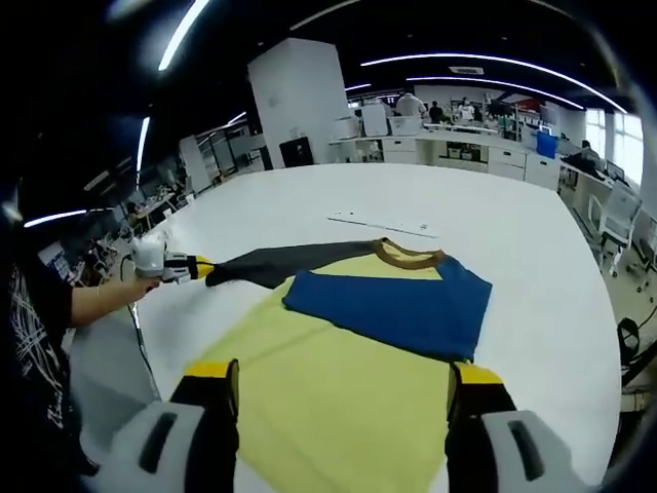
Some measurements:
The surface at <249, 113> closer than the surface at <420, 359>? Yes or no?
no
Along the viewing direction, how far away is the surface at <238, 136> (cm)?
490.8 cm or so.
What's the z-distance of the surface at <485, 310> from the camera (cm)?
25.7 cm.
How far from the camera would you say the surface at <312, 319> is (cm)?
It's about 31.6 cm away.
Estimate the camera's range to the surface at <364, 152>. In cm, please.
About 278.7 cm.
